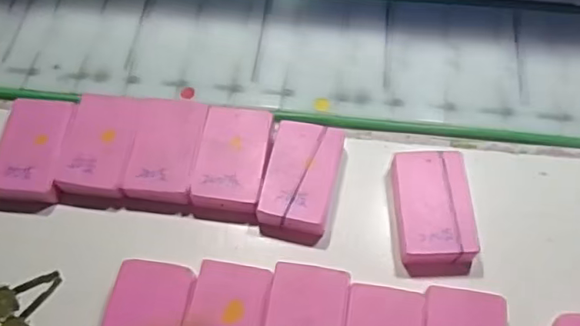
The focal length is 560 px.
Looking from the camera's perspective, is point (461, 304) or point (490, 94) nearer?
point (461, 304)

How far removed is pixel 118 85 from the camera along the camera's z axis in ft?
1.35

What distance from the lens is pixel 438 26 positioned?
16.96 inches

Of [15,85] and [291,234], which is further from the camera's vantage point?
[15,85]

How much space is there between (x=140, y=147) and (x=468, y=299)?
22.5 centimetres

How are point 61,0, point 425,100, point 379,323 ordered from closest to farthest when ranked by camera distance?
point 379,323 < point 425,100 < point 61,0

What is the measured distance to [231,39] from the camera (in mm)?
426

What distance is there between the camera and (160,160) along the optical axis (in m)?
0.37

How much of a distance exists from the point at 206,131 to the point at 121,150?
5.7 cm

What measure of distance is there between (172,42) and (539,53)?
274 mm

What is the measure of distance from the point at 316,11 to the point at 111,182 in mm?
202

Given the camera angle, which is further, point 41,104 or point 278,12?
point 278,12

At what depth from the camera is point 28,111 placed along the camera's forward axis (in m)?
0.39

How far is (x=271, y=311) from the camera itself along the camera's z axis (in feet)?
1.05

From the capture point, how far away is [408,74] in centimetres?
41.0

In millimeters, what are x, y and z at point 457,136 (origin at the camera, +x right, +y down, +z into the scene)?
(117, -19, 394)

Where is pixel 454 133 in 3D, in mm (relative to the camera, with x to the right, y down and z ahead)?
(115, -21, 394)

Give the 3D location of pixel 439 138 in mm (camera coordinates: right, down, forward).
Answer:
(105, -17, 394)

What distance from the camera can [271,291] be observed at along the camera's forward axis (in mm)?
326

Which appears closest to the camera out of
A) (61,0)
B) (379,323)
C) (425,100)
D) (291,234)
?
(379,323)

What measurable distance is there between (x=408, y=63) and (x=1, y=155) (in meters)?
0.29

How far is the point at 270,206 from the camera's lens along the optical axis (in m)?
0.35

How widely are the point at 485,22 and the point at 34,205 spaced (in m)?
0.35
